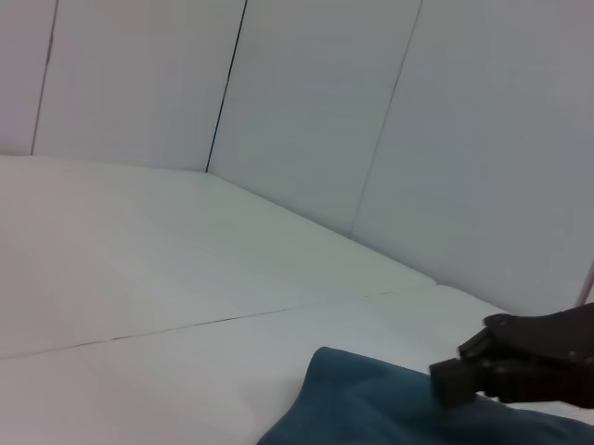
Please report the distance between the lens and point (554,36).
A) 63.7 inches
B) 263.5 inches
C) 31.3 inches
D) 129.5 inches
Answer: C) 31.3 inches
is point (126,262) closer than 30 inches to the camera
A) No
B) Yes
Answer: B) Yes
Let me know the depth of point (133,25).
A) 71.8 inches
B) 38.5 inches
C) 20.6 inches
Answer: B) 38.5 inches
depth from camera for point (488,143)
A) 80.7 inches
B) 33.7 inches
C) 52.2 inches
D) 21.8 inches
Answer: B) 33.7 inches
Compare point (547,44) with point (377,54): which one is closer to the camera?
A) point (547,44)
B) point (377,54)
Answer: A) point (547,44)
